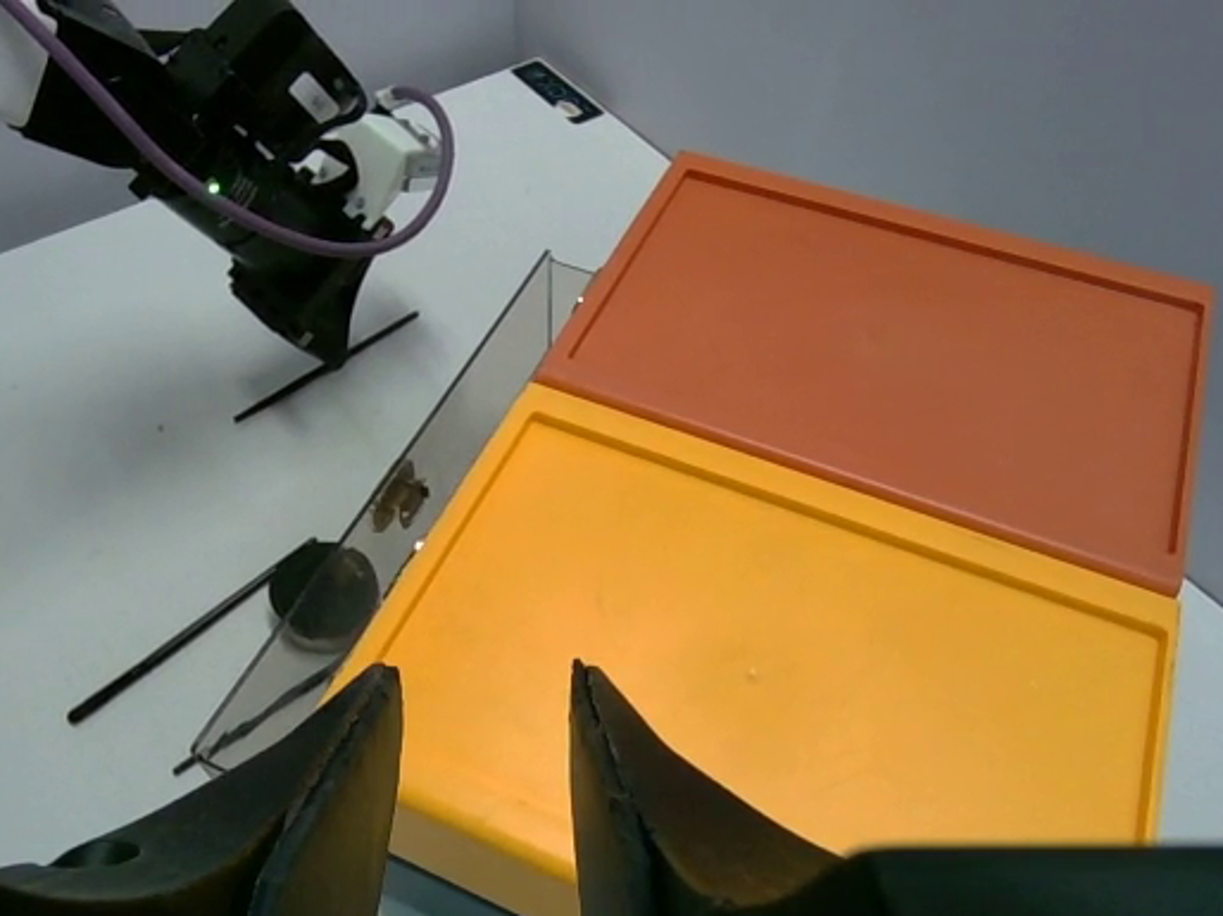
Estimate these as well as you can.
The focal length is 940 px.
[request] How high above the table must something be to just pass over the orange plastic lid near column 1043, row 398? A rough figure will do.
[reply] Its top is 24 cm up.
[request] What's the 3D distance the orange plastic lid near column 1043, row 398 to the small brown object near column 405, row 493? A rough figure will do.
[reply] It's about 27 cm.
